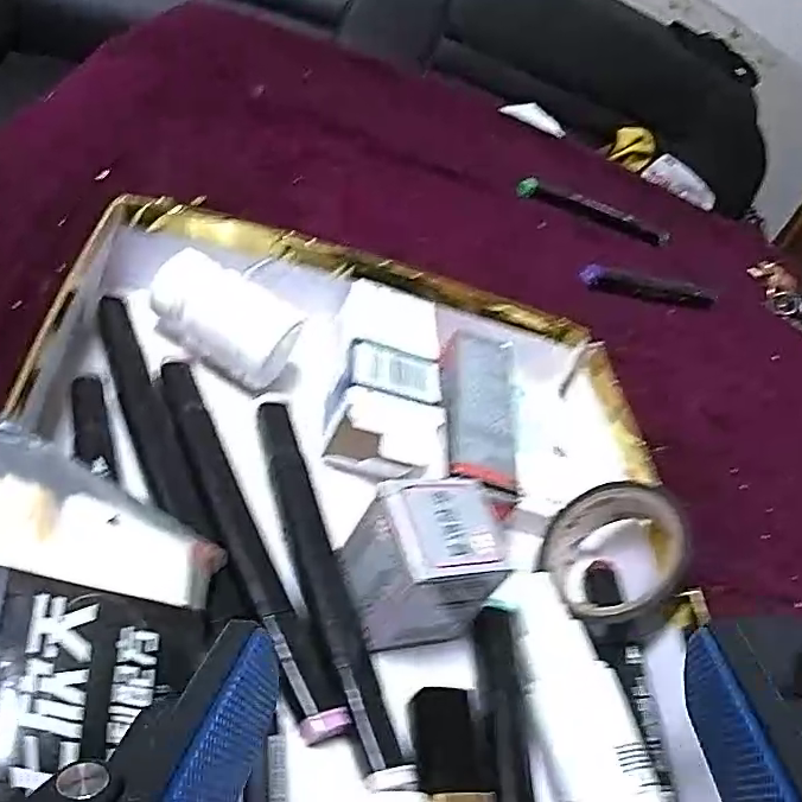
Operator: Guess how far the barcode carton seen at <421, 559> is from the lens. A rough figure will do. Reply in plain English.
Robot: 8 inches or so.
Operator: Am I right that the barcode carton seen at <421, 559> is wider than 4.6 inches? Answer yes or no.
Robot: no
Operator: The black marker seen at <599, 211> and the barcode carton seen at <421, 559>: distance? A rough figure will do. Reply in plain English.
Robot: The distance is about 18 inches.
